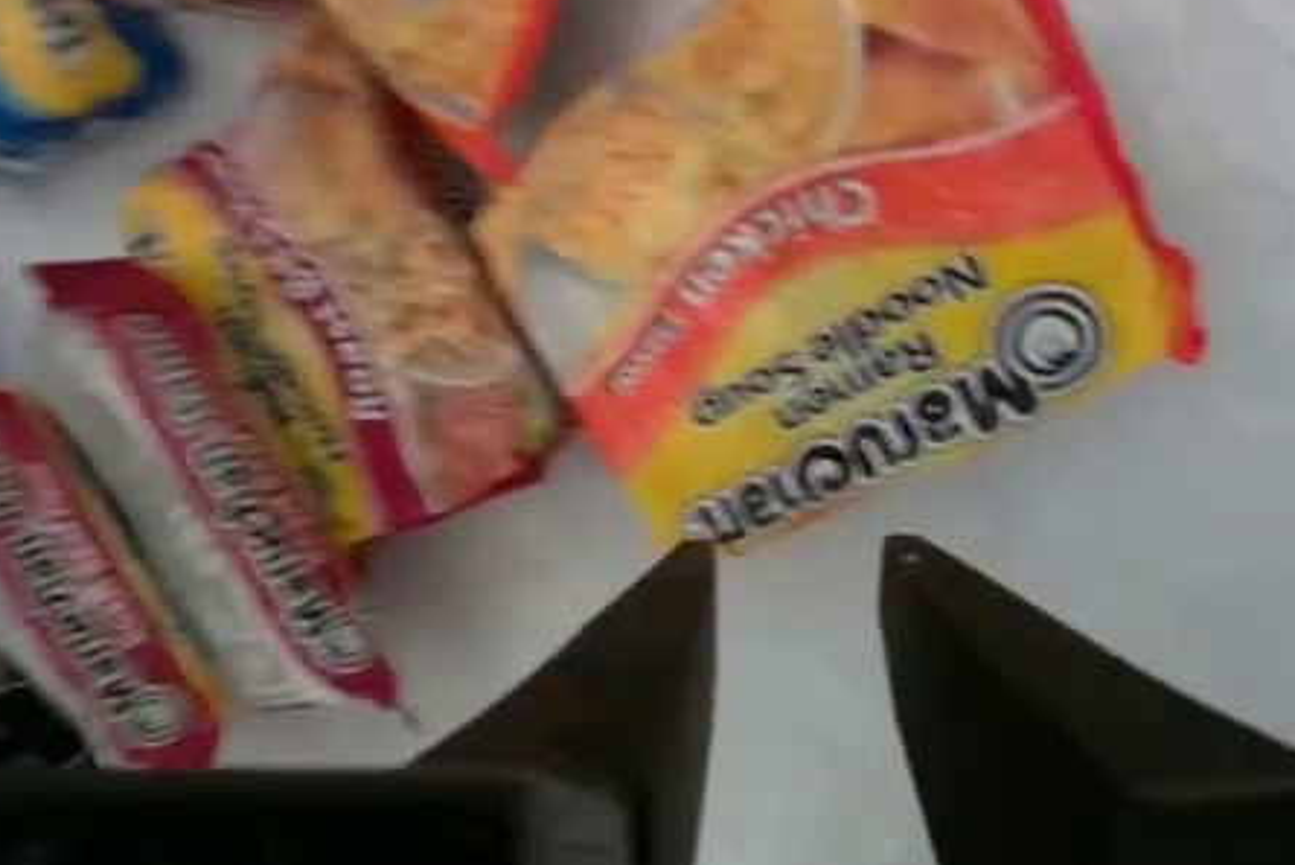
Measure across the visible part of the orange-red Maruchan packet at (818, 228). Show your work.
Real size ~ 12.5 cm
Endpoints: (549, 363), (1099, 88)
Size in pixels = sqrt((1099 - 549)**2 + (363 - 88)**2) = 615 px
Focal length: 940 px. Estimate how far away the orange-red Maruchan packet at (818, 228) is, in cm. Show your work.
Distance from the camera = focal length * real size / size in pixels = 940 * 12.5 / 615 = 19.1 cm
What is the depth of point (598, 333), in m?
0.207
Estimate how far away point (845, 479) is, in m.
0.204
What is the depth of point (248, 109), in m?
0.226
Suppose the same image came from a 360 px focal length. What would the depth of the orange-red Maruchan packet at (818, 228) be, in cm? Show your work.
Distance from the camera = focal length * real size / size in pixels = 360 * 12.5 / 615 = 7.3 cm
